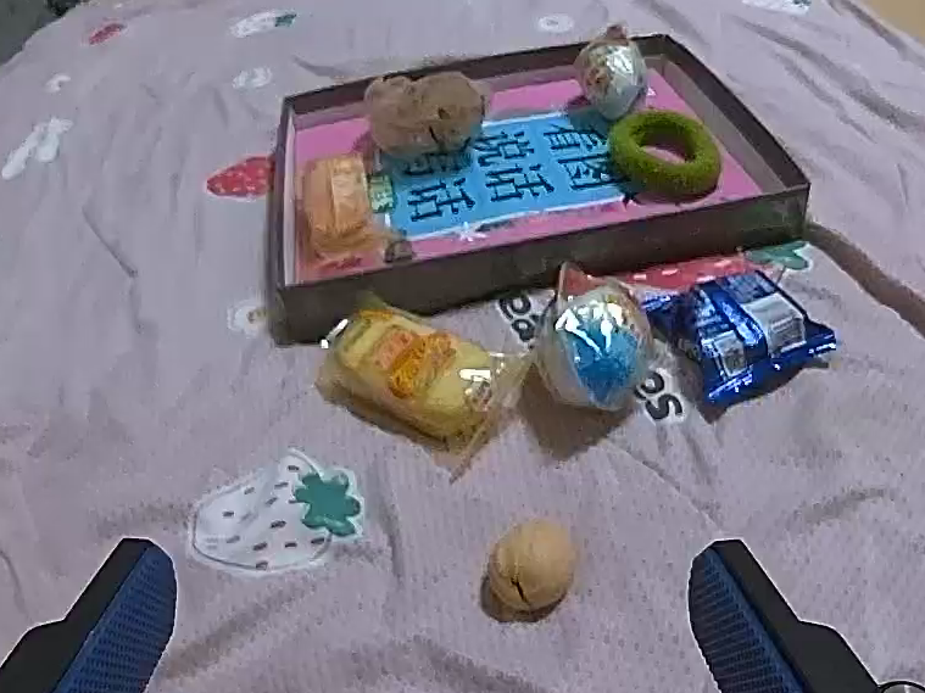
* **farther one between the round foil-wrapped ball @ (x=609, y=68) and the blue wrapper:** The round foil-wrapped ball.
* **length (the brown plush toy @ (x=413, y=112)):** 8 cm.
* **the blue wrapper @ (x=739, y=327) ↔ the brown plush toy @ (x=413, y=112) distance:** 26 cm.
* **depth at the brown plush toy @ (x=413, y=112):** 47 cm.
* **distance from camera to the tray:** 45 cm.
